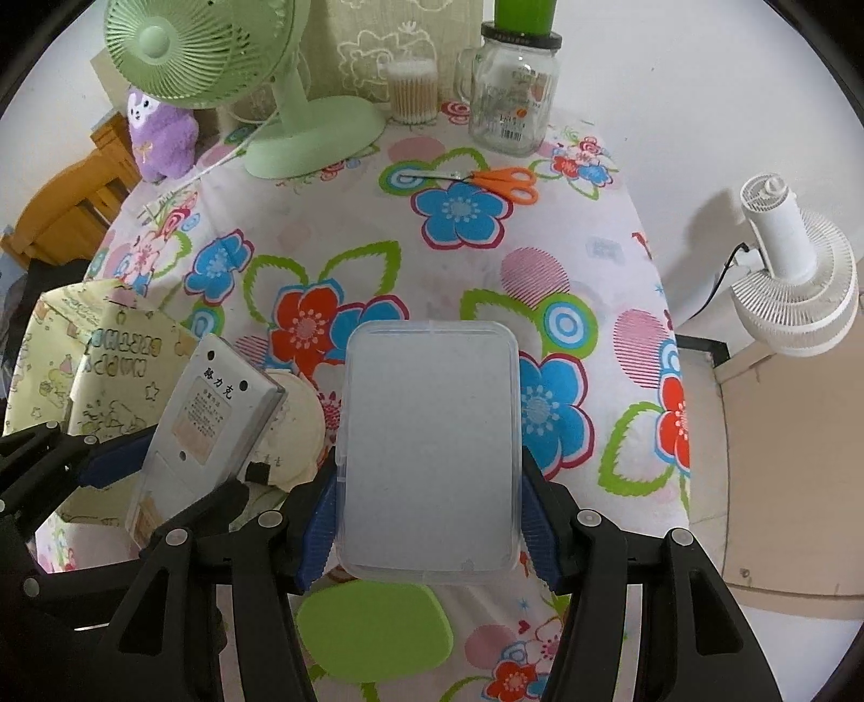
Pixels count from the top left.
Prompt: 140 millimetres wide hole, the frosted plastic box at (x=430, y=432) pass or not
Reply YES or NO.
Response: YES

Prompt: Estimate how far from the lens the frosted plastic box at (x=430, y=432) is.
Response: 3.9 inches

